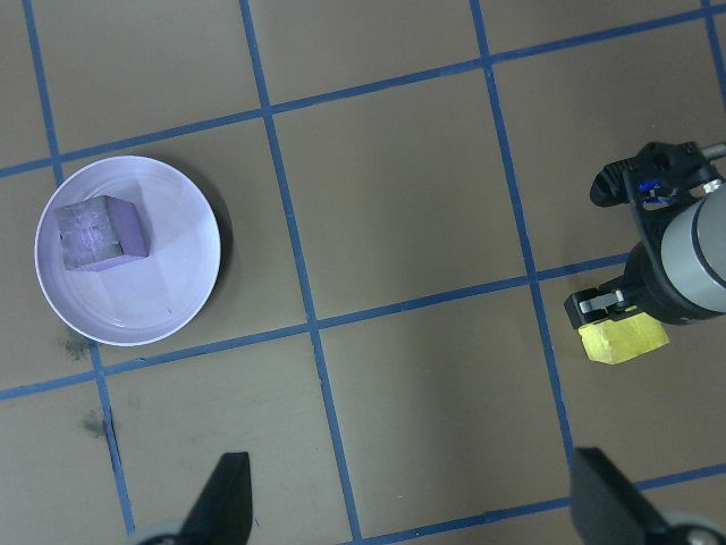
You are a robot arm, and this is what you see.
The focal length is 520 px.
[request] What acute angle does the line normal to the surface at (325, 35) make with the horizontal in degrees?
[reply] 90
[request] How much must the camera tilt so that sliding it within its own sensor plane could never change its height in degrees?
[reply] 3
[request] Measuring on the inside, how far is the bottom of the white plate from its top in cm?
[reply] 2.2
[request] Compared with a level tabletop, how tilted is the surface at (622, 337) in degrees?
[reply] 2
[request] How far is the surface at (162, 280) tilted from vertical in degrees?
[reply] 89
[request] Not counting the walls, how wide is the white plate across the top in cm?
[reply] 18.4
